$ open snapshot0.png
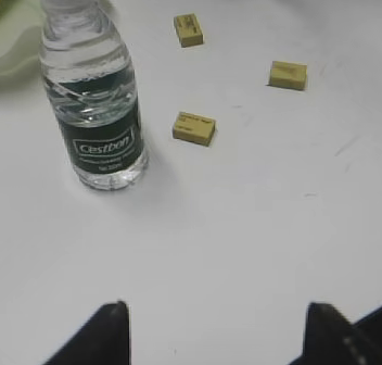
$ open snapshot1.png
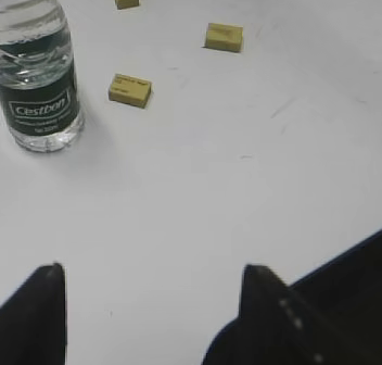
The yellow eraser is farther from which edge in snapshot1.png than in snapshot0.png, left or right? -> right
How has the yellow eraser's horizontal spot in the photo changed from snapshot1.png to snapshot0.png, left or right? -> right
